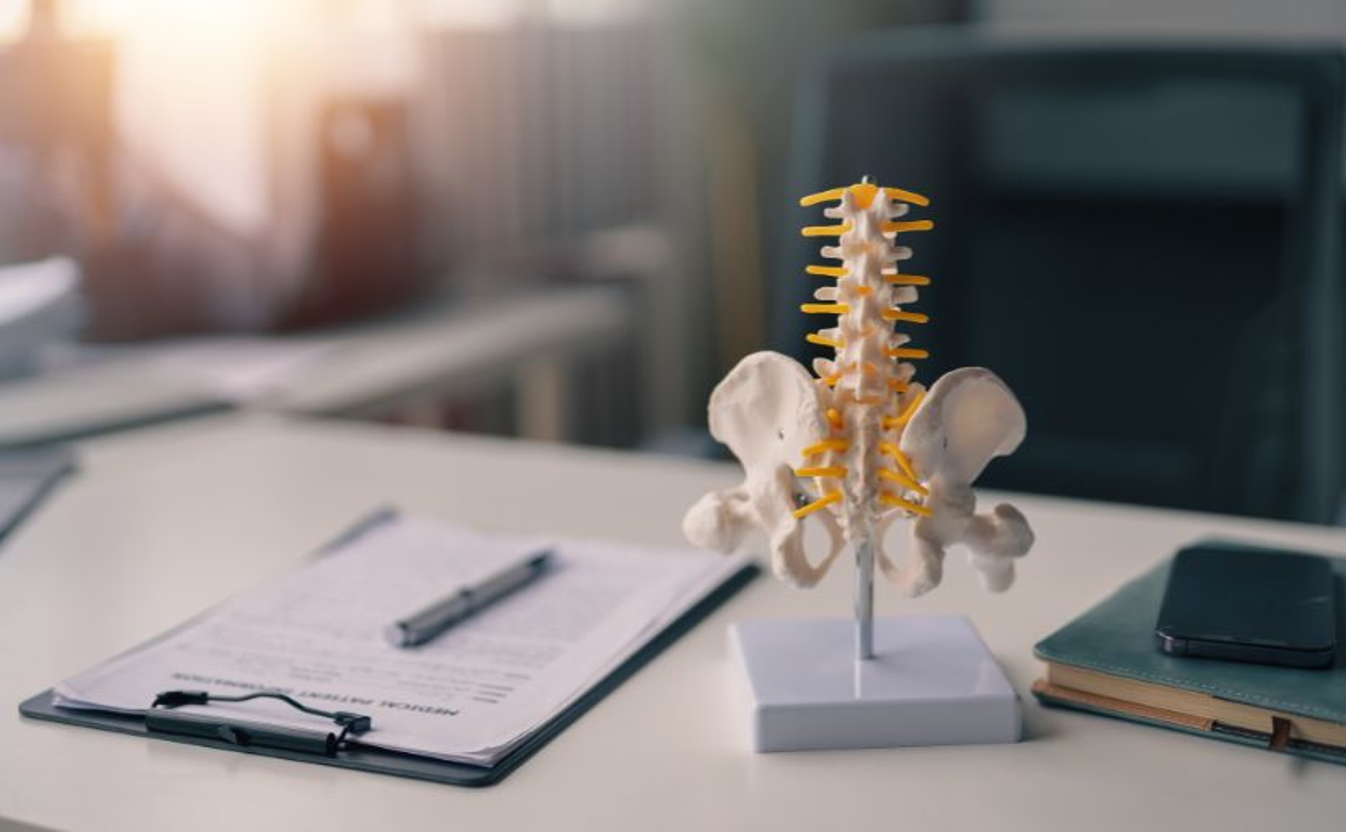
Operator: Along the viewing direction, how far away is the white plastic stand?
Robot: 1065 millimetres
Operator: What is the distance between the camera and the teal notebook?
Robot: 1046 millimetres
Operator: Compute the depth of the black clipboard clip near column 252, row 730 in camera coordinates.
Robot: 1056 millimetres
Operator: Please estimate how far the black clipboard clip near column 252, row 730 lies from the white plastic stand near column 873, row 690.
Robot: 288 millimetres
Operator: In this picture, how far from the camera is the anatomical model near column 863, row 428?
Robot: 1046 millimetres
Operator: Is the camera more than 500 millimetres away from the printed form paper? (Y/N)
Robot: Y
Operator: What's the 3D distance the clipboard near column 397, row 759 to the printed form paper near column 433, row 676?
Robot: 88 millimetres
